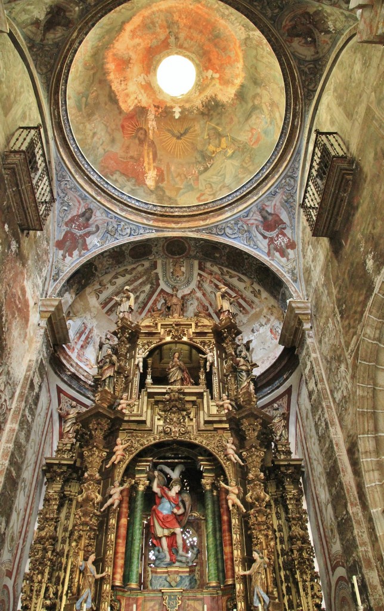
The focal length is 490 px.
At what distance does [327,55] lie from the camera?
461 inches

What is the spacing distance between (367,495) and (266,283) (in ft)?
23.8

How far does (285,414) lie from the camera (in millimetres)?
13484

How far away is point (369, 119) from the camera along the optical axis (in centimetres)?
914

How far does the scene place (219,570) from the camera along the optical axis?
32.2 feet

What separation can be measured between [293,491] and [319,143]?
814cm

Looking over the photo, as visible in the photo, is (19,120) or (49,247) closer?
(19,120)

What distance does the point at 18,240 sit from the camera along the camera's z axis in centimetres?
1059

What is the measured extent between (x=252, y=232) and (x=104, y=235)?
447cm

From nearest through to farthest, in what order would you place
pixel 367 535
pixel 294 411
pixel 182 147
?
pixel 367 535 → pixel 294 411 → pixel 182 147

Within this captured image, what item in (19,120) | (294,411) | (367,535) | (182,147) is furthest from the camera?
(182,147)

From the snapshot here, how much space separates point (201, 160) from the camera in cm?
1584

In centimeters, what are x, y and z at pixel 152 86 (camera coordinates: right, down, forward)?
(-124, -691, 1539)

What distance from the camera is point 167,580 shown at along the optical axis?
9.77m

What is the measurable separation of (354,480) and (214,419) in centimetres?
361

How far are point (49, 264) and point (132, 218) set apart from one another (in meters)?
3.07

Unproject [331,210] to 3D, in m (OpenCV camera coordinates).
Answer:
(2.94, -2.01, 10.27)

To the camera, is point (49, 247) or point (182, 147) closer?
point (49, 247)

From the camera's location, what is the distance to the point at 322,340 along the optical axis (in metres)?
11.3

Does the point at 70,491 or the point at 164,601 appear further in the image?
the point at 70,491

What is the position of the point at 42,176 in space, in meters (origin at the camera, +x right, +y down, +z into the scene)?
(-3.75, -3.22, 12.15)

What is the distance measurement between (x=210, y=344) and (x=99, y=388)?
344 centimetres

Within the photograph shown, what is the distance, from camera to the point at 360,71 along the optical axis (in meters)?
9.75
